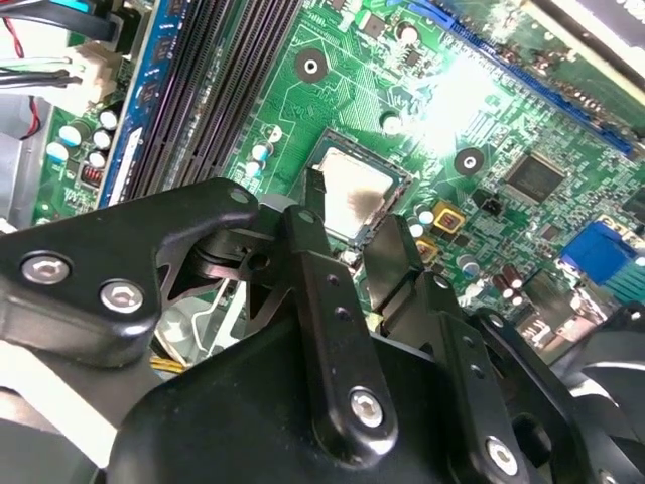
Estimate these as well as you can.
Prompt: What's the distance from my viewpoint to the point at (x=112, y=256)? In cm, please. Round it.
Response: 7 centimeters.

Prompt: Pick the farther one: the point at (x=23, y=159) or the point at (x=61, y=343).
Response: The point at (x=23, y=159).

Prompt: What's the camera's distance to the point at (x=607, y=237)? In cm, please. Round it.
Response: 17 centimeters.

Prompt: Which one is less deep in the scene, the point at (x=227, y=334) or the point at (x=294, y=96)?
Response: The point at (x=294, y=96).

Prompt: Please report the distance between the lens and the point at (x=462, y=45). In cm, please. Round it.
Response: 14 centimeters.

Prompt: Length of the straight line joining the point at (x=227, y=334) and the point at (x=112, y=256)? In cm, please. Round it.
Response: 12 centimeters.

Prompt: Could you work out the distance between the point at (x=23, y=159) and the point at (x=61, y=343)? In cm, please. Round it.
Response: 15 centimeters.

